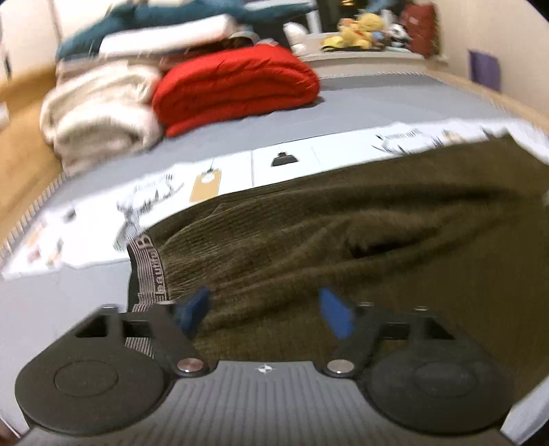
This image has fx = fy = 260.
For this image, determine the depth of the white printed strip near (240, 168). Roughly 54.2 centimetres from the viewpoint.
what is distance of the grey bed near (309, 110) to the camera It's 78.6 centimetres away.
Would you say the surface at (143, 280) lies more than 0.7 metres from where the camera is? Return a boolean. False
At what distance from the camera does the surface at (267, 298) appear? 24.5 centimetres, roughly.
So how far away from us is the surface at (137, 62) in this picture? 73.5 centimetres.
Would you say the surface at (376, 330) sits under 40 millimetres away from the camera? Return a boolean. False
